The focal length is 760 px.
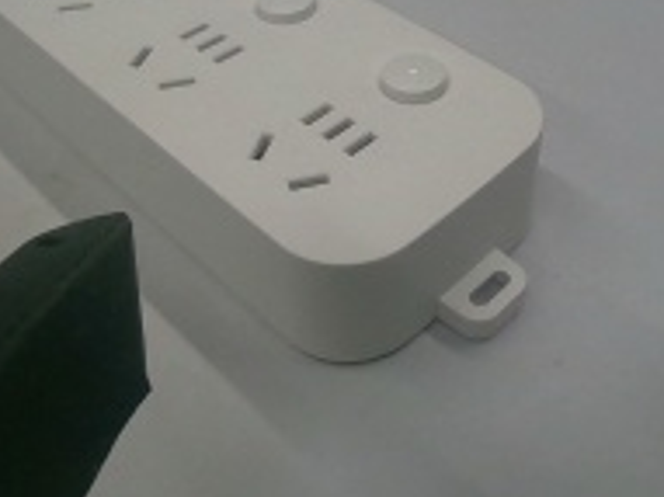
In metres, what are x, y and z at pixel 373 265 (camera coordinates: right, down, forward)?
(0.007, 0.003, 0.132)

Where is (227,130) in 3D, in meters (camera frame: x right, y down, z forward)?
(-0.021, -0.024, 0.153)

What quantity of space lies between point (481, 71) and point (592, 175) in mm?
47

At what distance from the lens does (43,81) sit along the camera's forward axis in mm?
184

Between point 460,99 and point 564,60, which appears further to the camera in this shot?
point 564,60

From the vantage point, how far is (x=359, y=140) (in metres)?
0.149

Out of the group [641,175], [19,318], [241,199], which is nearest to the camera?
[19,318]

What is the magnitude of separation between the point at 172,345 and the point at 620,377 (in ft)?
0.301

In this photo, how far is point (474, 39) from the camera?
0.739 ft

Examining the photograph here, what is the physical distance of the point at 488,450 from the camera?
0.143m

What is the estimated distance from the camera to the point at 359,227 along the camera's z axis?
135mm

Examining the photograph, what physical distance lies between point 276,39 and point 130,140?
40 mm

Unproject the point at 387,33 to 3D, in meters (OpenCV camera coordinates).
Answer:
(0.013, -0.050, 0.172)

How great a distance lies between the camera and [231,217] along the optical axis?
143 mm

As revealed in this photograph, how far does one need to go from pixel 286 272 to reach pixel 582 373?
0.064m

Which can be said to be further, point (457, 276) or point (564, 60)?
point (564, 60)

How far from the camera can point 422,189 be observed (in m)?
0.140

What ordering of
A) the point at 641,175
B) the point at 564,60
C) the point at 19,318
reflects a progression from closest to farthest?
the point at 19,318, the point at 641,175, the point at 564,60

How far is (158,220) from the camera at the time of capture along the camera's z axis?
0.175m

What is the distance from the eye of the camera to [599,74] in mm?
214

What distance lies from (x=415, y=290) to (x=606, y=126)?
0.090 meters

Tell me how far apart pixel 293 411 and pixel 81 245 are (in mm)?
74

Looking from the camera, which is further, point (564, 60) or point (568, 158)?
point (564, 60)
